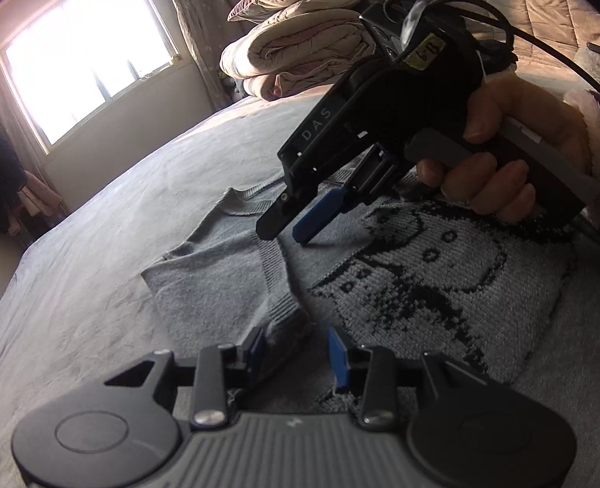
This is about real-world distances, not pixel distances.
Prompt: what is distance between the point at (154,281) and the point at (53,263)
Response: Around 26.5in, point to point.

Prompt: distance from camera to the point at (111,301)?
Response: About 12.1in.

Prompt: Quick one: depth of the point at (513,291)?
Response: Around 5.4in.

Prompt: How far away from the viewer does the point at (154,281) sit?
Response: Approximately 10.7in.

Prompt: How far from the point at (297,143) is the point at (515,335)?
Response: About 6.3in, straight-line.

Prompt: If you stretched a string from the point at (111,301) straight to the point at (513,291), how long would it be?
Response: Close to 16.1in.

Prompt: What's the camera depth reading for the point at (297,143)?
Response: 5.9in, roughly.

